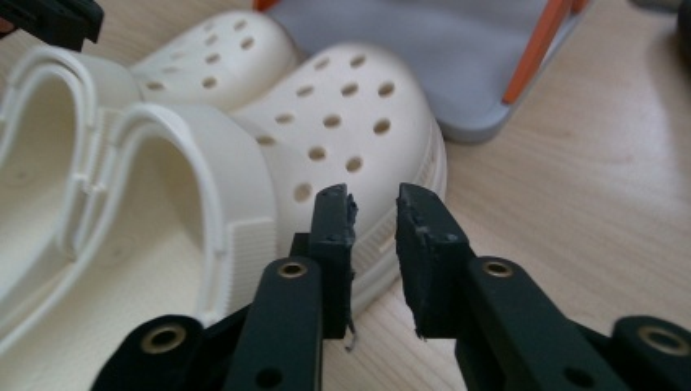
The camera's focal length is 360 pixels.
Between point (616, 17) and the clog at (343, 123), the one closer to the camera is the clog at (343, 123).
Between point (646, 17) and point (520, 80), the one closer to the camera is point (520, 80).
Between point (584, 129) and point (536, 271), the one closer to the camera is point (536, 271).
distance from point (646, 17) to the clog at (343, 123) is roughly 10.2 inches
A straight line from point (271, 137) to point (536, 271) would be 5.5 inches long.
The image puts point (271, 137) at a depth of 5.9 inches.
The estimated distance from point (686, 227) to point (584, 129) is 2.8 inches.
